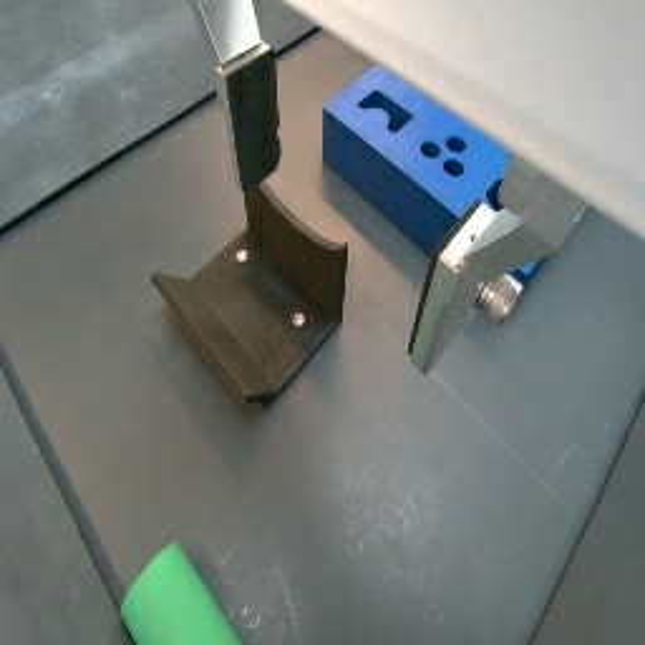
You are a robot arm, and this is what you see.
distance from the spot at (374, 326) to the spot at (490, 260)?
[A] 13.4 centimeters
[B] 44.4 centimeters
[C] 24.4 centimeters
[C]

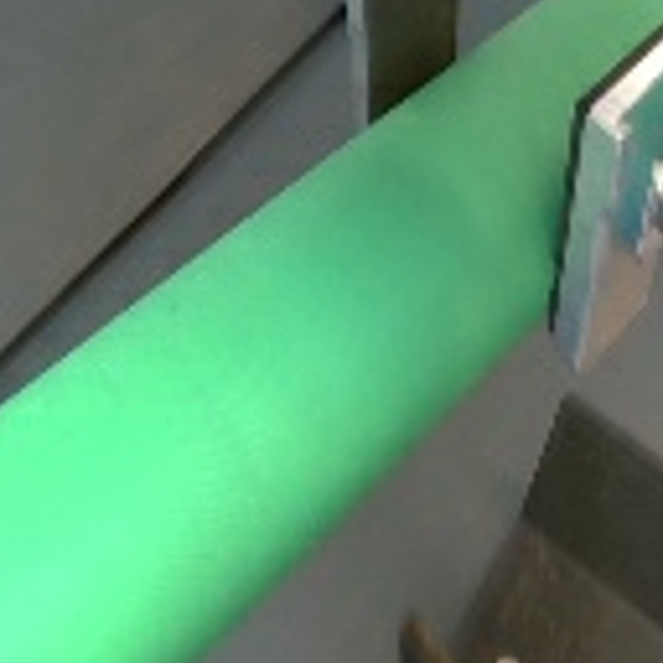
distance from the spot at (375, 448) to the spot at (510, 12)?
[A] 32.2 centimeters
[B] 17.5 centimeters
[A]

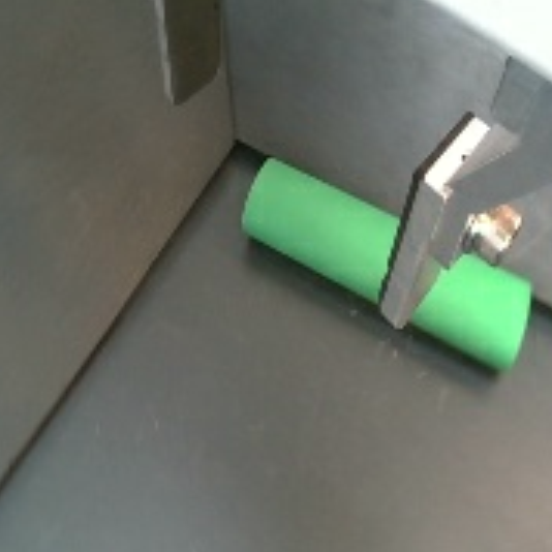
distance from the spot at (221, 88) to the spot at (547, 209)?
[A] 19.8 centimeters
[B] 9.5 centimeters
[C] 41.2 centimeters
[A]

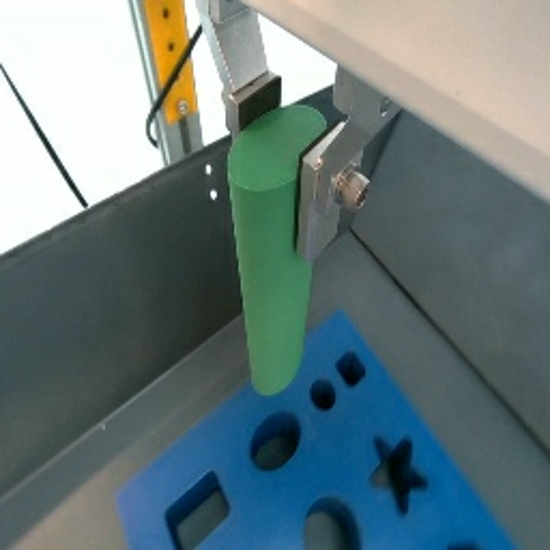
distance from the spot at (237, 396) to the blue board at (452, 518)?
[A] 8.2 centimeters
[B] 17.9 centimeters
[B]

